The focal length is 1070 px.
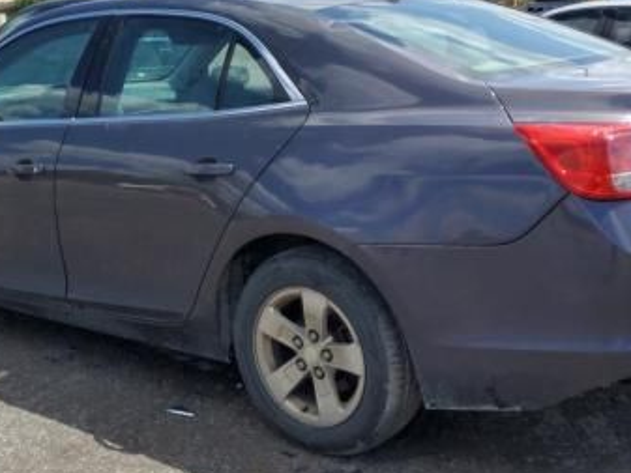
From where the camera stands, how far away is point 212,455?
373 centimetres

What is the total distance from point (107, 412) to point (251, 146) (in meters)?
1.22

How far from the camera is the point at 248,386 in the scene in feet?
12.7

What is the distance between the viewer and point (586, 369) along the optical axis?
124 inches

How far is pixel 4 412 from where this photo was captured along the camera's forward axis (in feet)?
13.6

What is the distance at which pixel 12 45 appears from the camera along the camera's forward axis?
4.64m

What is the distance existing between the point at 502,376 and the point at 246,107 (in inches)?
50.7

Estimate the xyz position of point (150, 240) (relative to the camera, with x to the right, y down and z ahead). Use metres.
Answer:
(-0.61, 0.01, 3.98)

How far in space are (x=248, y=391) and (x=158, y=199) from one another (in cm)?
78

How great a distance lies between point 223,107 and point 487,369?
4.35 feet

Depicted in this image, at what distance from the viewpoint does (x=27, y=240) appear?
14.6 feet

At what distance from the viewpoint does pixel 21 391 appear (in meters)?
4.33

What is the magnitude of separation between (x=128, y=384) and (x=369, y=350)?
1342mm

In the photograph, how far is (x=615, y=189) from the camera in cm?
307

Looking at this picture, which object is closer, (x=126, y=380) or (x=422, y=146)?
(x=422, y=146)

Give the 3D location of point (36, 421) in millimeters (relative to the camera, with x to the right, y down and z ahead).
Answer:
(-1055, 700, 4035)

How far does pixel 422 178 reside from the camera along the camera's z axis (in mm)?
3268

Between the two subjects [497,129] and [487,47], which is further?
[487,47]

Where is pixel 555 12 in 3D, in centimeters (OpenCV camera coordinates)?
(222, -208, 999)

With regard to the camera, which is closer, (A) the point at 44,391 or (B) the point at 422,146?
(B) the point at 422,146

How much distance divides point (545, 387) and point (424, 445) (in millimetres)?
665
